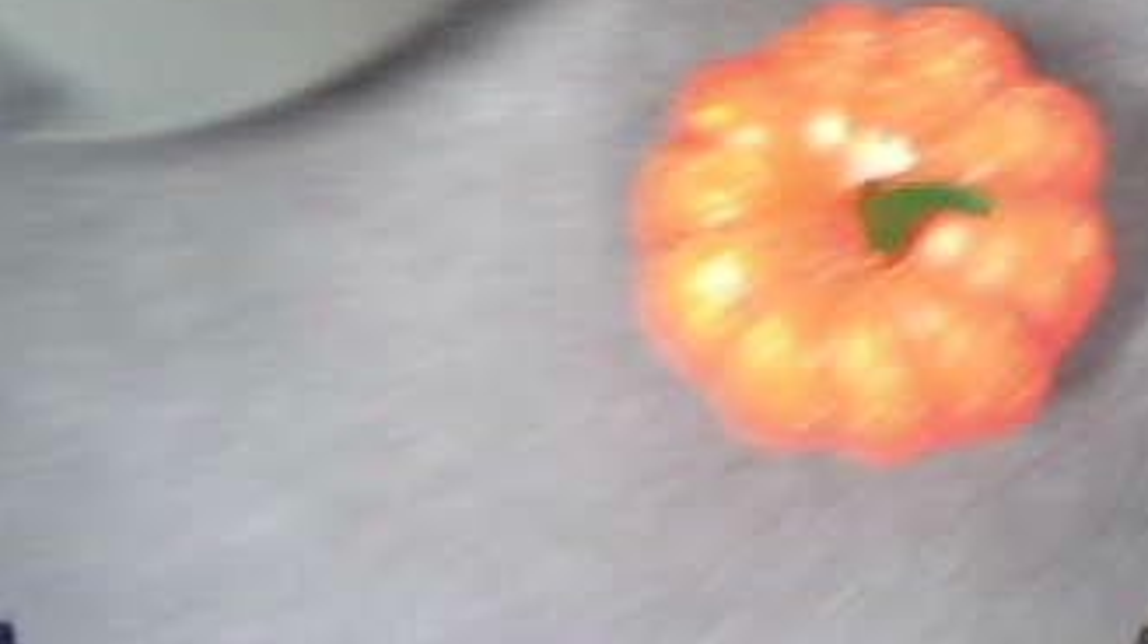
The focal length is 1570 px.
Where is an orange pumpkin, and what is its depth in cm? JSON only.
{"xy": [873, 236], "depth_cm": 25.9}
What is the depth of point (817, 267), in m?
0.263
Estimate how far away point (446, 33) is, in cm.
34.4
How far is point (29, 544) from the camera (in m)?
0.344
